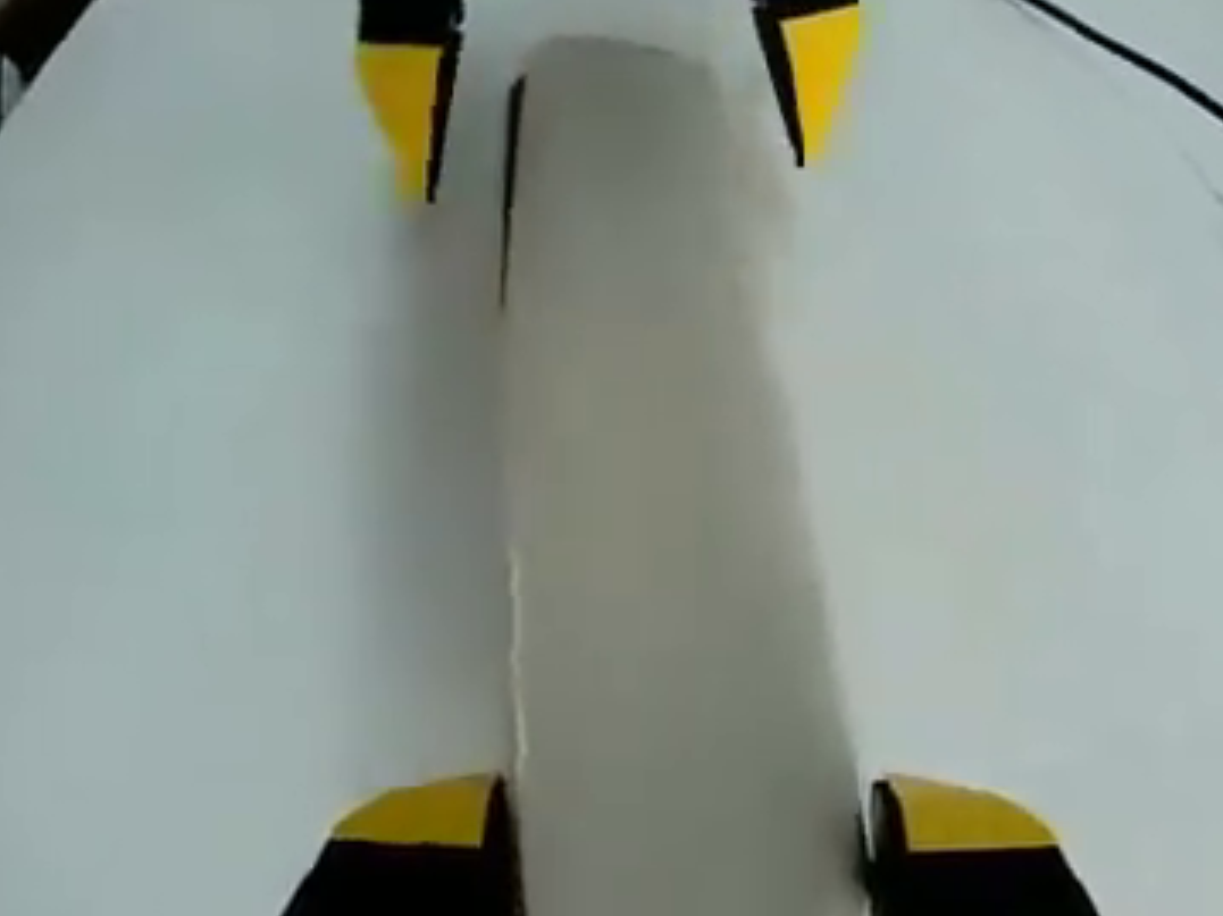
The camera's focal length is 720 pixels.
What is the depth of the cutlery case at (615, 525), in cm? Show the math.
True size ≈ 5.2 cm
Opposite edges: (510, 535), (802, 508)
Size in pixels = √((802 − 510)² + (535 − 508)²) = 293 px
Depth = focal length × true size ÷ size in pixels = 720 × 5.2 ÷ 293 = 12.8 cm
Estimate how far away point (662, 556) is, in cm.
12.0
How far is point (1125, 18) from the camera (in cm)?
35.1
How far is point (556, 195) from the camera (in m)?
0.162
